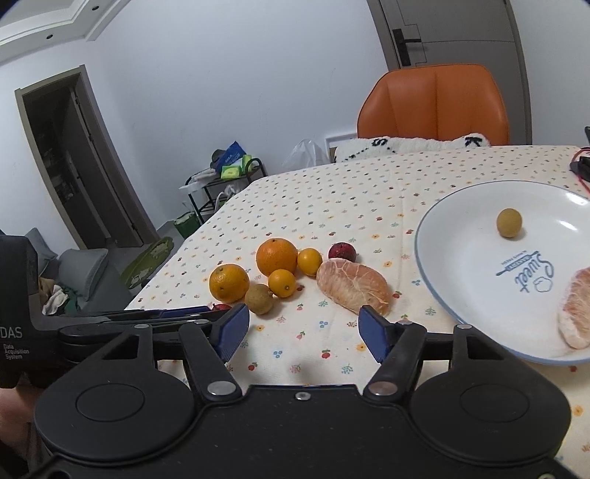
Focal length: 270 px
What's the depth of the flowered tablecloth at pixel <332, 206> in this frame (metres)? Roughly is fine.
0.37 m
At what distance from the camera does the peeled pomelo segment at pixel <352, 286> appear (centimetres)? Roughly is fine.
21 cm
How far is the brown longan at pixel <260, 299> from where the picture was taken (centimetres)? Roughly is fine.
23 cm
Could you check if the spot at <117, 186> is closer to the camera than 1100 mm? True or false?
false
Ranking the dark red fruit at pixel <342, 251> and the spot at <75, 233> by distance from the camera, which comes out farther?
the spot at <75, 233>
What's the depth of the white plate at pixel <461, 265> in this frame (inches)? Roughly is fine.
8 in
